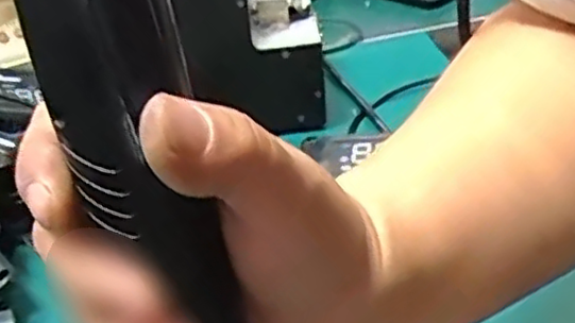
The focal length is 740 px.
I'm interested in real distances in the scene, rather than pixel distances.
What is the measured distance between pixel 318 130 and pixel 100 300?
469mm

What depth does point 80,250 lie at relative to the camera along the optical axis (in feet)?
0.616

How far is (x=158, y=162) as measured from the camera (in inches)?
6.65

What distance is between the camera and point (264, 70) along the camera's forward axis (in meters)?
0.614

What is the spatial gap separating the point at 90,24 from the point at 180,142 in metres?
0.038

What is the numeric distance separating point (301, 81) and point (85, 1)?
0.453 metres

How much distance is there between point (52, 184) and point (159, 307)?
44mm

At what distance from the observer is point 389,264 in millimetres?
245

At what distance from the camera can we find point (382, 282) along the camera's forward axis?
0.242 metres

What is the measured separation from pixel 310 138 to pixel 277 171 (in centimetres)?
43.1

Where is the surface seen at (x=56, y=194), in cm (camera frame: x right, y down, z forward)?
(-6.1, 0.9, 19.4)

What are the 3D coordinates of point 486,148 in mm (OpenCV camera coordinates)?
(73, -4, 280)

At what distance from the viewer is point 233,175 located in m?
0.182

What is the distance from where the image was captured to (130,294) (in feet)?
0.642

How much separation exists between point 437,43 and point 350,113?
0.204 m

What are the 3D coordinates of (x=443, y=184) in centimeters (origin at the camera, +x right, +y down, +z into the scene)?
(5.5, 0.8, 26.5)

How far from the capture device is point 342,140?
0.607 m

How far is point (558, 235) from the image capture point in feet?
0.936
